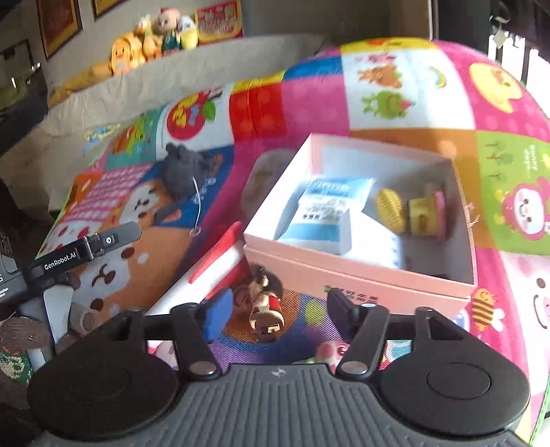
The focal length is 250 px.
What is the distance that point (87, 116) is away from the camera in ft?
4.062

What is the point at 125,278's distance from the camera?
0.277 m

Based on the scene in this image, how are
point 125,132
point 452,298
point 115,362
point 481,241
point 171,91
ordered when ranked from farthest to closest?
point 171,91, point 125,132, point 481,241, point 452,298, point 115,362

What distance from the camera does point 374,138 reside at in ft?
1.111

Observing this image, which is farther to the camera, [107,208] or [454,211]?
[107,208]

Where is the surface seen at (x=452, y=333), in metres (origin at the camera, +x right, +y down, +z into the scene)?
(0.057, 0.033, 0.065)

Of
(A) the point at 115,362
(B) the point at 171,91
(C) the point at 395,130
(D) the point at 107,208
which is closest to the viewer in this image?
(A) the point at 115,362

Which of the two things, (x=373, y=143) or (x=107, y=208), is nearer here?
(x=373, y=143)

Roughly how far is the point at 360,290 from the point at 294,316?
0.221ft

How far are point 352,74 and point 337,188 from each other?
214 mm

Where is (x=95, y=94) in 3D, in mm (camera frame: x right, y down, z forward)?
(-1157, -874, 1143)

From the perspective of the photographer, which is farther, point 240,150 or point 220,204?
point 240,150

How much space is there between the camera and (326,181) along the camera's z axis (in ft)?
0.944

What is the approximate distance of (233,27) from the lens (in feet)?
3.030

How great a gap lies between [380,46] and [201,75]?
0.855m

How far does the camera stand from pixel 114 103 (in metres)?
1.144

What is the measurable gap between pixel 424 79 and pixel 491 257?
0.916 ft

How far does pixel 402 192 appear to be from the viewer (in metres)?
0.323

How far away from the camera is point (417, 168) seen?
297 mm

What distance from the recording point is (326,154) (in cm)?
33.5

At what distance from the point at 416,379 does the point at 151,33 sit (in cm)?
166.6

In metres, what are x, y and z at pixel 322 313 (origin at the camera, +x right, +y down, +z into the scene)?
(0.041, 0.075, 0.226)

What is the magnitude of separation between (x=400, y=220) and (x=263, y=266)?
0.157 meters
